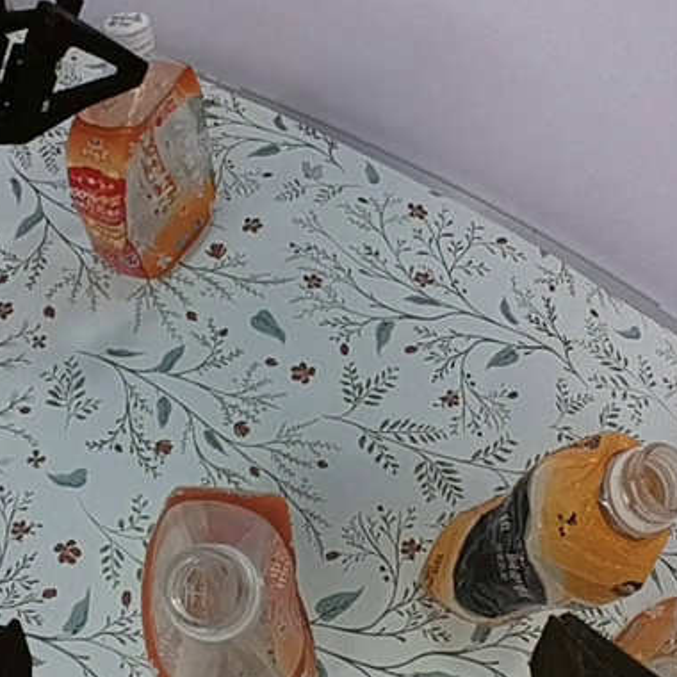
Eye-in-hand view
(1) Horizontally in the image, which side of the white cap at pixel <130, 29> is the gripper on?
Solution: right
(2) which direction in depth does the squeezed bottle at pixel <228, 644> travel to get to the white cap at pixel <130, 29>: farther from the camera or closer to it?
Solution: farther
(3) In the image, which vertical direction moves the gripper toward the white cap at pixel <130, 29>?
Solution: up
